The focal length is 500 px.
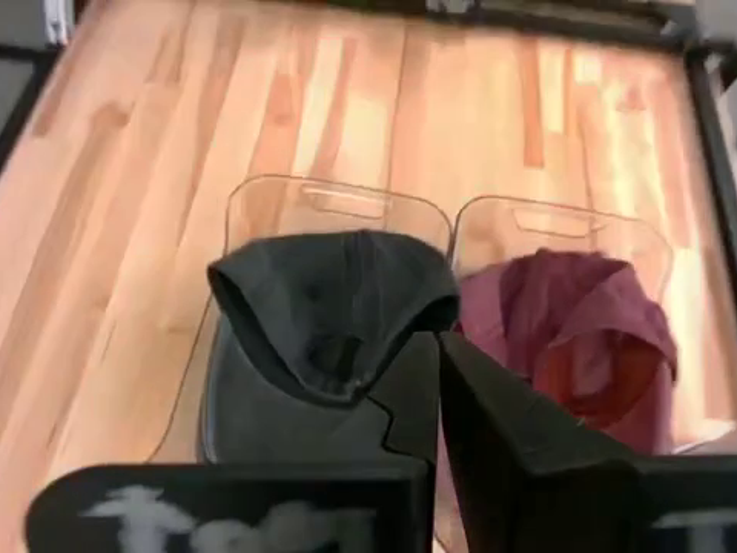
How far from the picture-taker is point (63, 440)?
0.401 m

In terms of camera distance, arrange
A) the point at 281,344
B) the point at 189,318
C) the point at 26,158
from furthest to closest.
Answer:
the point at 26,158 → the point at 189,318 → the point at 281,344

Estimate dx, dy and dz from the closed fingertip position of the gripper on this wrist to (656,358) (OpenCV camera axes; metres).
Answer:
(0.165, 0.034, 0.196)

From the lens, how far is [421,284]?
0.362 meters

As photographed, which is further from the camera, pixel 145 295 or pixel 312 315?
pixel 145 295

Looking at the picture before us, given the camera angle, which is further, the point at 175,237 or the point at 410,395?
the point at 175,237

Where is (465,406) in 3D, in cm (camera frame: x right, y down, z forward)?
(1.6, 2.1, 7.9)

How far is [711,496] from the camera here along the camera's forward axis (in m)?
0.035

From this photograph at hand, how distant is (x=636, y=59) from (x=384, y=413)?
0.696m

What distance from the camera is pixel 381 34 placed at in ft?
1.977

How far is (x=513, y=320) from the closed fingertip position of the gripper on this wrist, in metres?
0.293

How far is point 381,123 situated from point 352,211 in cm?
11.7

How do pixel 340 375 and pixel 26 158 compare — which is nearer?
pixel 340 375

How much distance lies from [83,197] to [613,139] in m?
0.559

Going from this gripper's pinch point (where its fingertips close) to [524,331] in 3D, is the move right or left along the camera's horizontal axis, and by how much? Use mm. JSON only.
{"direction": "right", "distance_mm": 103}

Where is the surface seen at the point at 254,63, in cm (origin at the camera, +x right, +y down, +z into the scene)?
(-12.9, -24.2, 57.5)

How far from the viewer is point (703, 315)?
46.1 cm

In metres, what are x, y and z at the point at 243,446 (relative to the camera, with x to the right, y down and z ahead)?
(-0.090, 0.123, 0.368)

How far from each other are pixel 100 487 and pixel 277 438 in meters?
0.357

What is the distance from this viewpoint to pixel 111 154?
0.515 meters

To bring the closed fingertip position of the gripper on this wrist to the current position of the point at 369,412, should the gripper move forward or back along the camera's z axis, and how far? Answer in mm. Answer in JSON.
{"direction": "back", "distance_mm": 39}

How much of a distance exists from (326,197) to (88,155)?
9.51 inches

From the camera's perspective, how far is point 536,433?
6.2 centimetres

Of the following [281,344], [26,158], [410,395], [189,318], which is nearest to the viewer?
[410,395]

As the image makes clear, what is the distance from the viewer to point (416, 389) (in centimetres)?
7.7

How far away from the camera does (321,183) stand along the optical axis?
0.510 m

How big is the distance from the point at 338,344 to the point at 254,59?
36.9 cm
